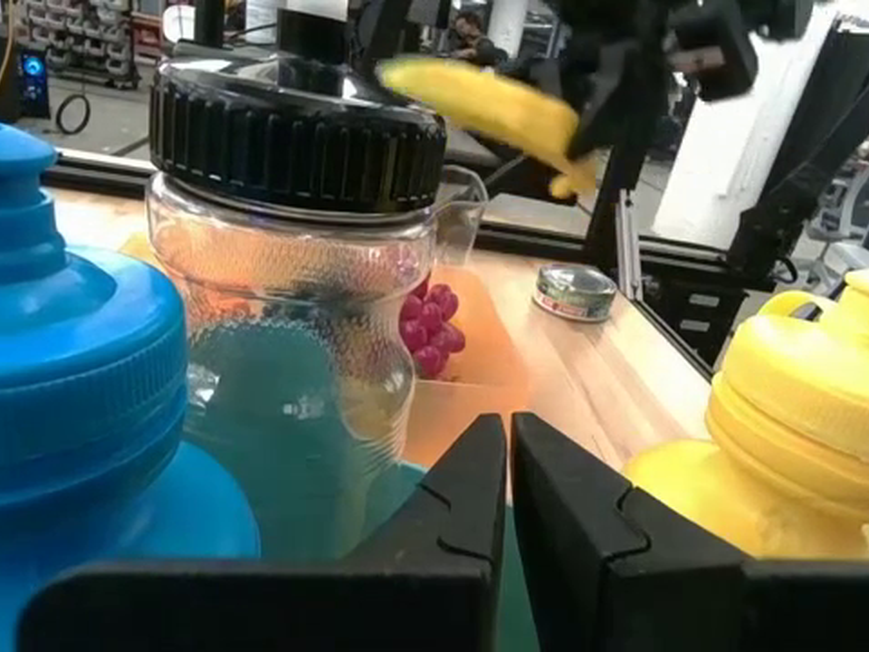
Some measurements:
The blue bottle at pixel (38,473) is the goal; which way does the black lid at pixel (276,133) move relative to the camera: farther or closer? Format: JSON Answer: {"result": "closer"}
Which direction must the black lid at pixel (276,133) be moved, horizontally, to be centred in the photograph? Format: JSON Answer: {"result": "right"}
in the photo, does the blue bottle at pixel (38,473) have to go down or up to get to the black lid at pixel (276,133)? Format: JSON Answer: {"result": "up"}
Which horizontal direction does the blue bottle at pixel (38,473) take toward the black lid at pixel (276,133) in this image, right or left? Format: JSON Answer: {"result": "right"}
